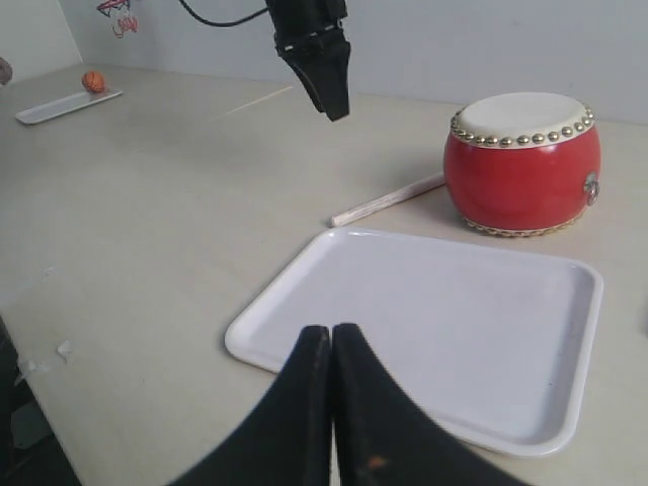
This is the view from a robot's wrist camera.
**Out of reach or not: with a 0.5 m straight-line reach from the fingertips, is the tray seen at (482, 331) out of reach? (yes/no)**
No.

**With the tray seen at (482, 331) as the fixed target, is the drum seen at (522, 152) moved down or up in the image?**
Down.

**As seen from the wrist camera, should the drum seen at (522, 152) be pushed left or right so that it lines up with the gripper?**
Left.

